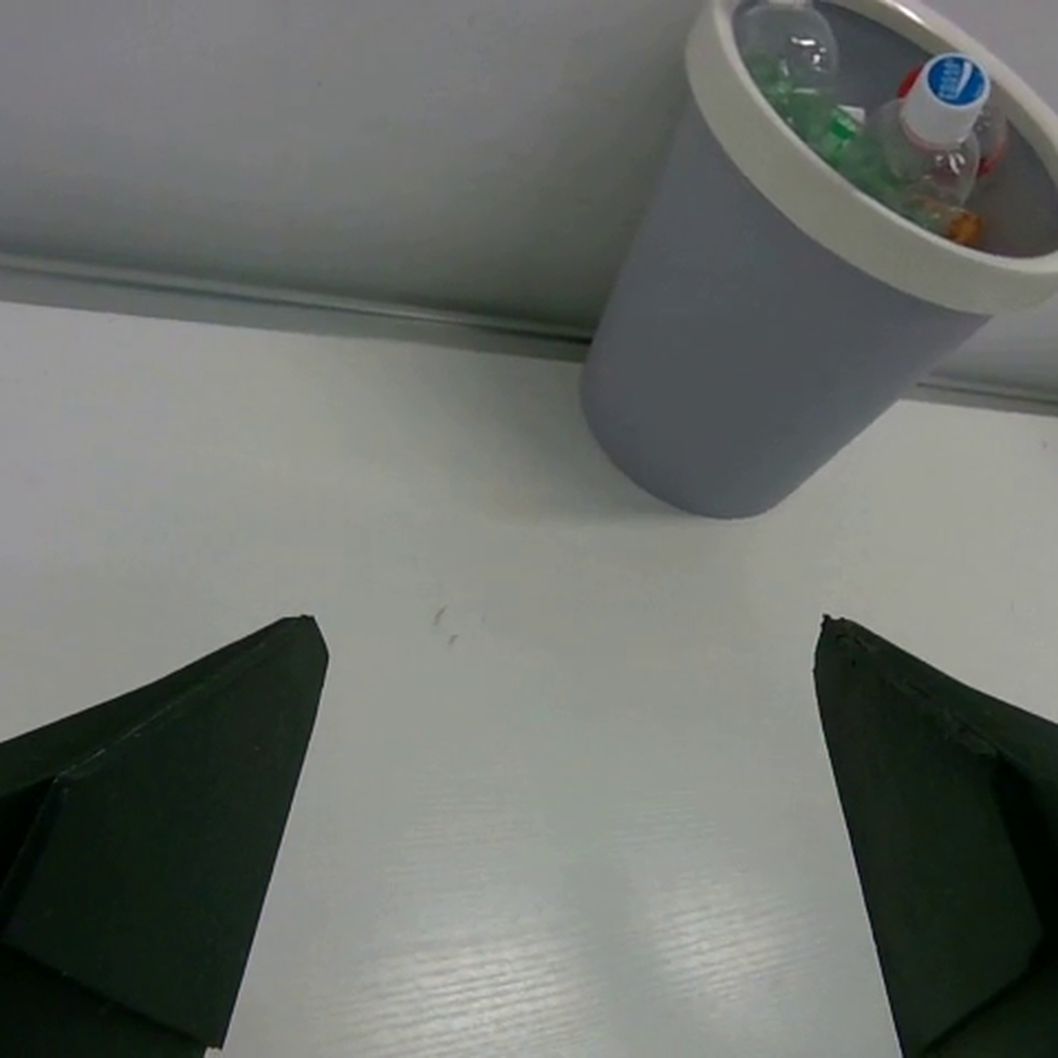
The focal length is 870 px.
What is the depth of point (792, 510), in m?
0.67
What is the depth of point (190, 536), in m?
0.48
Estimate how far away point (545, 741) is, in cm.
49.3
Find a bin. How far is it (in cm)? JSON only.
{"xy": [779, 307], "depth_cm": 45.8}
